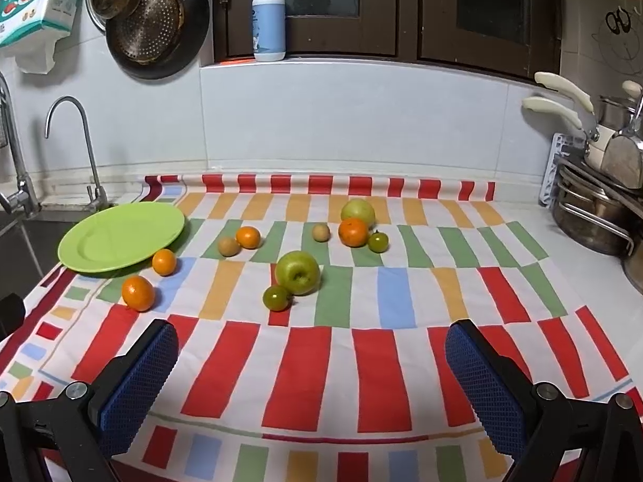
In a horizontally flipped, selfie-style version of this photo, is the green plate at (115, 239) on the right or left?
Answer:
right
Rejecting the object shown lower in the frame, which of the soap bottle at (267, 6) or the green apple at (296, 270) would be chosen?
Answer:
the soap bottle
